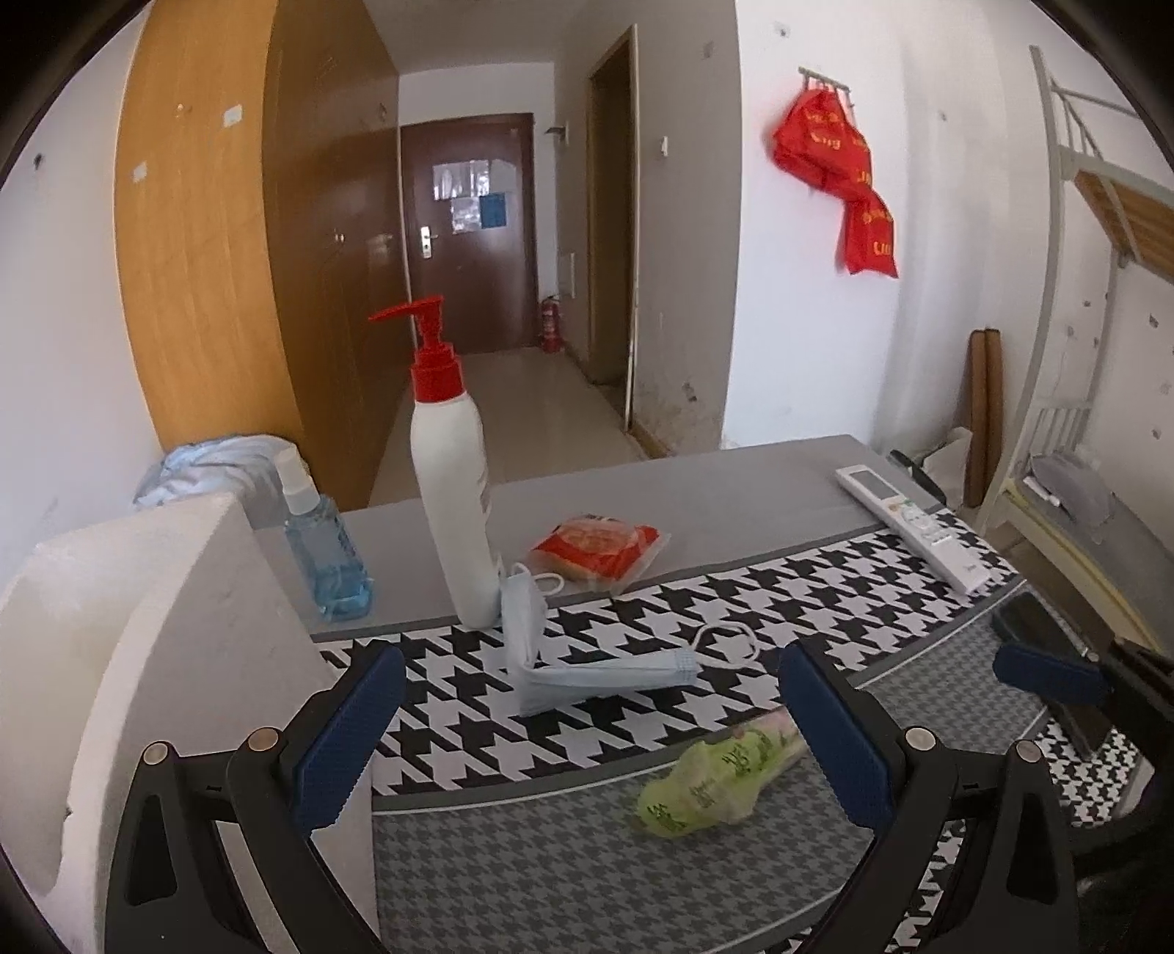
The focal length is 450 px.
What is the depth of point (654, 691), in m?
0.242
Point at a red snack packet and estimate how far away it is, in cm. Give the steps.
Pixel: (597, 549)
Opposite edges: (541, 540), (649, 563)
Size in pixels = √((649 − 541)² + (563 − 540)²) = 110 px
Real size ≈ 8.0 cm
Distance = focal length × real size ÷ size in pixels = 450 × 8.0 ÷ 110 = 32.7 cm
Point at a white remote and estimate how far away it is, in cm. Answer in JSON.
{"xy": [913, 525], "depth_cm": 32.7}
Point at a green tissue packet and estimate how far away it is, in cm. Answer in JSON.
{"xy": [716, 785], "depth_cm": 15.4}
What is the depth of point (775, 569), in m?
0.319
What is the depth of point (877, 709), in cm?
7.2
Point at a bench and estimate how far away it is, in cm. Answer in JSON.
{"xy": [735, 486], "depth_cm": 41.3}
